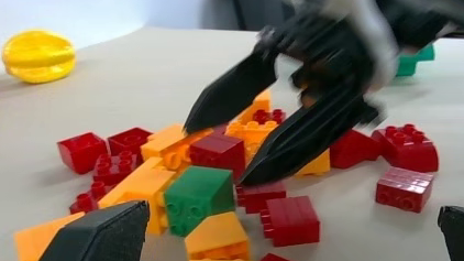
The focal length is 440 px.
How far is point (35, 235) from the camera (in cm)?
23.3
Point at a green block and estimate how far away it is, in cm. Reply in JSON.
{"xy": [201, 194], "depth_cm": 26.3}
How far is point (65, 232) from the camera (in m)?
0.076
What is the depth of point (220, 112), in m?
0.276
